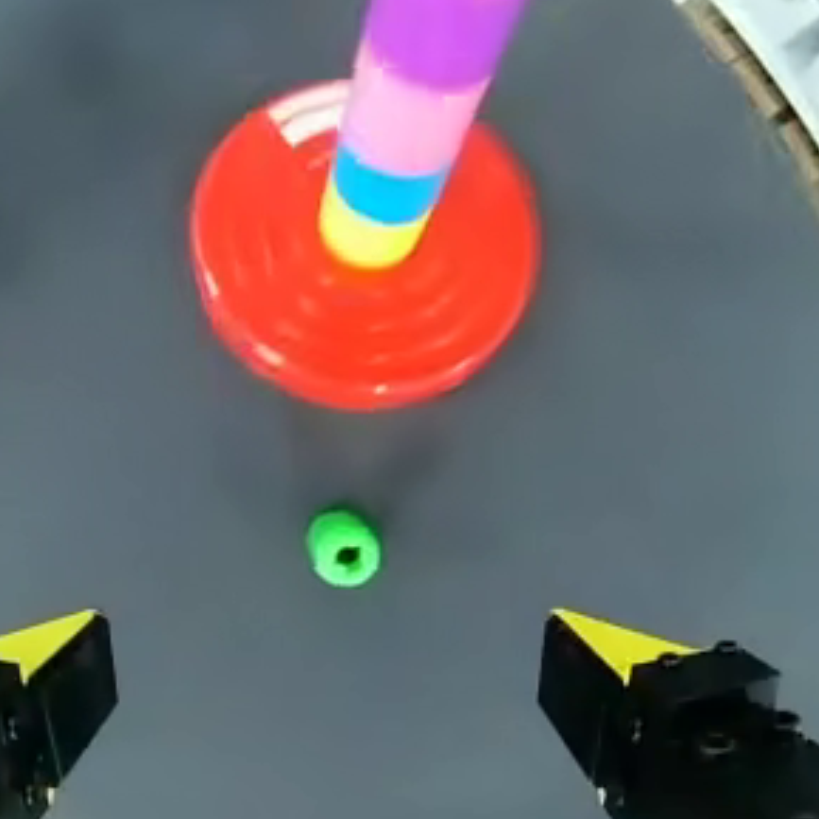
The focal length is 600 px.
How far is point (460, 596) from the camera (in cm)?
28.4
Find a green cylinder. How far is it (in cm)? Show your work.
Position in the image: (347, 548)
Endpoints: (307, 548), (381, 548)
Size in the image = 381 - 307 = 74 px
True size ≈ 2.9 cm
Depth = focal length * true size / size in the image = 600 * 2.9 / 74 = 23.5 cm
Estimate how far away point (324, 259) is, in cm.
26.8
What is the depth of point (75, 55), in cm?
29.0
